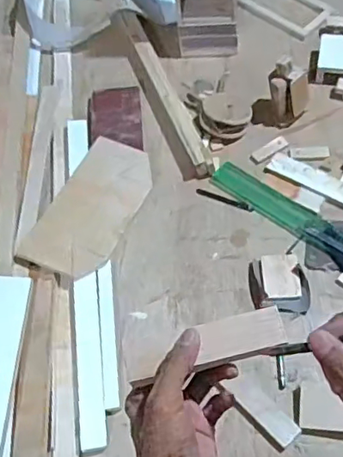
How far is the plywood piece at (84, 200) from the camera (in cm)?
85.4
